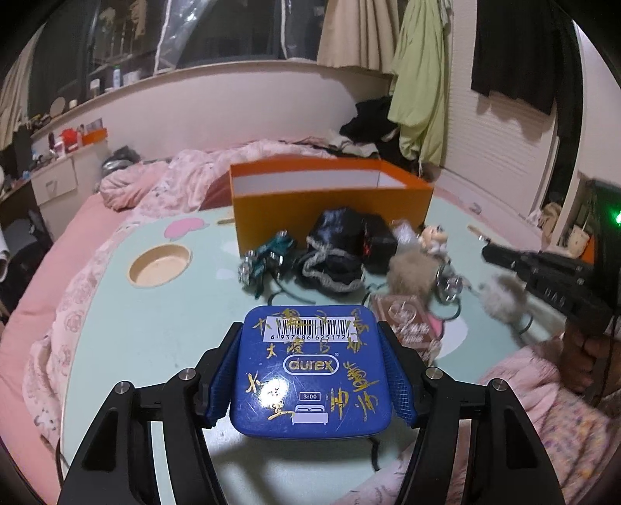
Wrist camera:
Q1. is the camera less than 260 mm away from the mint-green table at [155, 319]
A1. yes

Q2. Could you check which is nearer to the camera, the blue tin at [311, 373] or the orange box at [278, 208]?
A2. blue tin

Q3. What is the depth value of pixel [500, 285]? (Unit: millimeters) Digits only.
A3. 213

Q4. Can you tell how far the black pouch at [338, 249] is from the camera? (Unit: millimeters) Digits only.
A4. 199

